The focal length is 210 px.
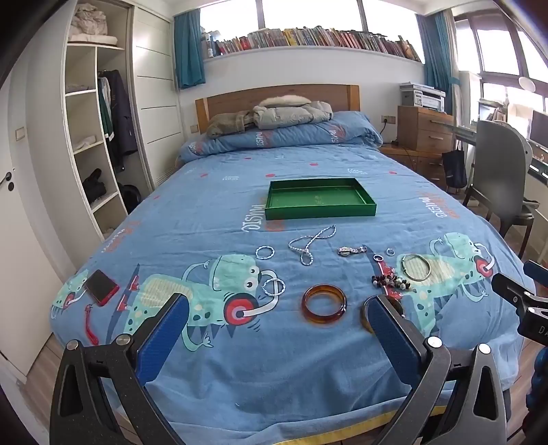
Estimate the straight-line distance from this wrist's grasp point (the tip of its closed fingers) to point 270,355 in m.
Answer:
0.199

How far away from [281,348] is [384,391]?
17.0 centimetres

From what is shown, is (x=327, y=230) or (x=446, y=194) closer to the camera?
(x=327, y=230)

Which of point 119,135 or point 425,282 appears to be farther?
point 119,135

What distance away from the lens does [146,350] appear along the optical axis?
2.45 inches

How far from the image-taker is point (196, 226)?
576 mm

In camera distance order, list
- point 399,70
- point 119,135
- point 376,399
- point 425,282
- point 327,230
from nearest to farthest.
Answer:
point 376,399 → point 425,282 → point 327,230 → point 119,135 → point 399,70

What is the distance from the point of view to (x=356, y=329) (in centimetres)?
28.2

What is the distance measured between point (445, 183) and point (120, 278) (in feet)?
8.314

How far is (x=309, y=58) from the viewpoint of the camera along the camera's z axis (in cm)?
145.8

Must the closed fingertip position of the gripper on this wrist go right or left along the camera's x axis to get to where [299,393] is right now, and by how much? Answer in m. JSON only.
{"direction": "right", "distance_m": 0.028}

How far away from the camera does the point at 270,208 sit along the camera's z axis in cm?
54.0

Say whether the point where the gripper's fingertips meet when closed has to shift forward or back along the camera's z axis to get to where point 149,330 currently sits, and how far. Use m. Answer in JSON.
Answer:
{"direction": "back", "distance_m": 0.059}

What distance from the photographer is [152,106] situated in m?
1.289

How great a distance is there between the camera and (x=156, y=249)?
1.678ft

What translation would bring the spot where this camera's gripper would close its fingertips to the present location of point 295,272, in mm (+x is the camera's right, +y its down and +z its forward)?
(32, 41, 268)

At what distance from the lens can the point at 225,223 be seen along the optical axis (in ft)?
1.859

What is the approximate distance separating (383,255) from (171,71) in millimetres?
2334

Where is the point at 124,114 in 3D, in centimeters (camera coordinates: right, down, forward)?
(-110.0, -85.0, 102.5)

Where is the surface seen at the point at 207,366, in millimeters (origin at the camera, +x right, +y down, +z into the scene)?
(-105, 196, 254)

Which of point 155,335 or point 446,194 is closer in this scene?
point 155,335

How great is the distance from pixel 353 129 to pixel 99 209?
2.020m

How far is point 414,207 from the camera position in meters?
0.555

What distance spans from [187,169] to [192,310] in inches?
45.55

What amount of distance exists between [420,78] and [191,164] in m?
2.452

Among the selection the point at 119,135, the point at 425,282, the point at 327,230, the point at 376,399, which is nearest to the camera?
the point at 376,399

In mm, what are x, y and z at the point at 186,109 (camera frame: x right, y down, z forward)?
(-938, -1266, 1736)
